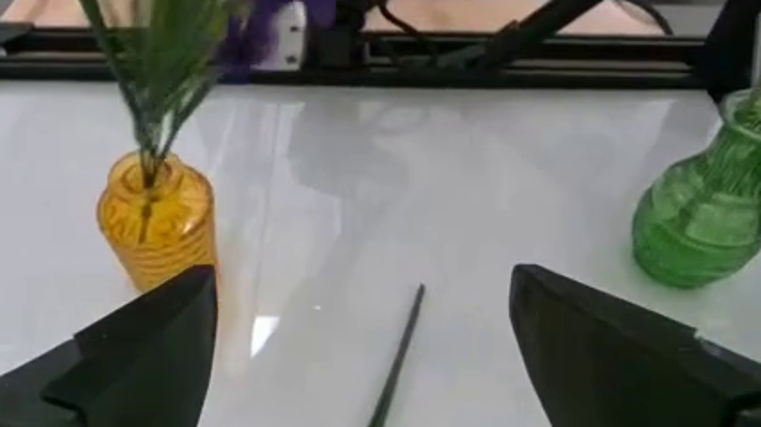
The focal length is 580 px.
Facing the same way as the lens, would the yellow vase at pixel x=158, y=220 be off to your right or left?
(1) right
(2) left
2
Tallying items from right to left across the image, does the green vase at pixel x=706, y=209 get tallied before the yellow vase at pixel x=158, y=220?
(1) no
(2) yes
2
